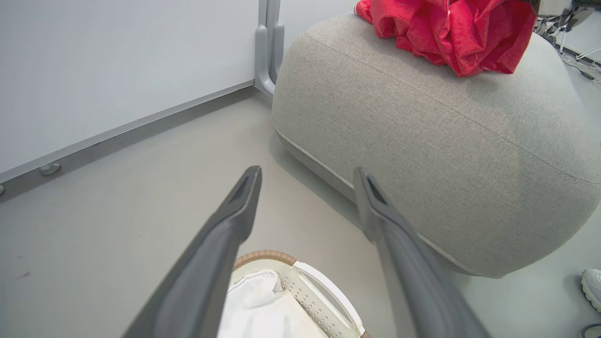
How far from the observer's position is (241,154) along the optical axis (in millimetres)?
623

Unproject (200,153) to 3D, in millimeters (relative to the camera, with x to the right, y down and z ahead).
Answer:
(-268, -15, 597)

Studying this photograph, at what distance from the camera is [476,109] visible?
0.31 m

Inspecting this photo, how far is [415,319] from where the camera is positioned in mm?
54

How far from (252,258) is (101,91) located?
0.45 m

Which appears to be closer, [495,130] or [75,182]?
[495,130]

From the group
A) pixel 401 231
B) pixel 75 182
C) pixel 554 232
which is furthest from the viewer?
pixel 75 182

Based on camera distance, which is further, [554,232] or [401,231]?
[554,232]

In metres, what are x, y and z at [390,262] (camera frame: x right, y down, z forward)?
(0.027, 0.031, 0.069)

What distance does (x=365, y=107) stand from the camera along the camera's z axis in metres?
0.37

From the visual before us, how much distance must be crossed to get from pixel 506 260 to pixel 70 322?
69.1 centimetres

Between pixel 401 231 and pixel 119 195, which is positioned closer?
pixel 401 231

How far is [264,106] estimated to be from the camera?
2.557ft

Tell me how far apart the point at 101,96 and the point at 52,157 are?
162 millimetres

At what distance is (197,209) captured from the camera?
0.49m

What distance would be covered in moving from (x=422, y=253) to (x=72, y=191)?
0.66 meters

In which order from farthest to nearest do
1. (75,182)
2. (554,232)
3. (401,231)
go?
(75,182) → (554,232) → (401,231)

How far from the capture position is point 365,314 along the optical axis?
418 millimetres

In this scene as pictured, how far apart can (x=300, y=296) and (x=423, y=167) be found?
0.27 meters

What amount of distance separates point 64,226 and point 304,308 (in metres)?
0.48

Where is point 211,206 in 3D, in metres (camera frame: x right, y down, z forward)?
(-0.200, 0.106, 0.504)

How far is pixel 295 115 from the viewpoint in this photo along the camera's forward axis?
0.47m

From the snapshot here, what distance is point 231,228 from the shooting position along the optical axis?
0.07m
